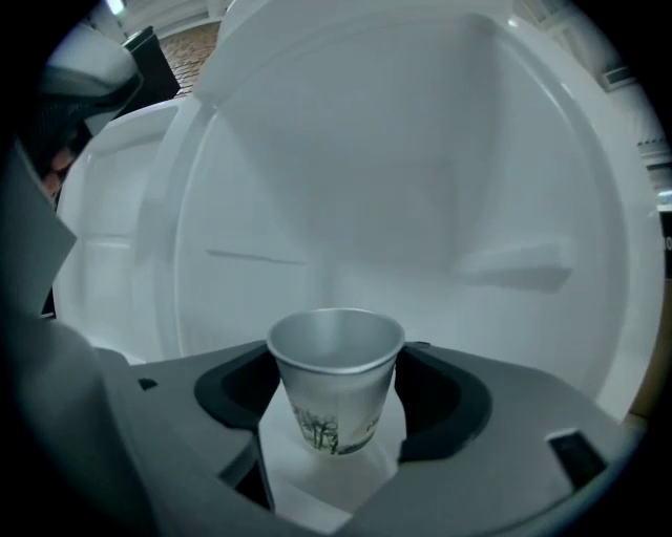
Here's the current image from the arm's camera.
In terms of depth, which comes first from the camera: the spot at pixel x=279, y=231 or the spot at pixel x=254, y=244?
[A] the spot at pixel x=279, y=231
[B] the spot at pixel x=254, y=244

[B]

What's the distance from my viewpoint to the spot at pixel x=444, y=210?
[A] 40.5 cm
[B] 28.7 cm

[B]

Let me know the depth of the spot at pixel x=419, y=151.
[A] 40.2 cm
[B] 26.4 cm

[B]

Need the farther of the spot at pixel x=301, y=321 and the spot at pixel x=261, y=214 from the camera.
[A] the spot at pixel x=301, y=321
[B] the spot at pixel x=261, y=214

[B]

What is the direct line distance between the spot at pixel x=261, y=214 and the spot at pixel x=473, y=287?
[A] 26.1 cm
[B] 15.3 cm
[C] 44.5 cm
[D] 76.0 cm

[C]

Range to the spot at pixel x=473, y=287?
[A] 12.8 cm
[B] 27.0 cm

[B]

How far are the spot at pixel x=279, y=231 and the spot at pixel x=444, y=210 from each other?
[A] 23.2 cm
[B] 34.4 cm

[B]

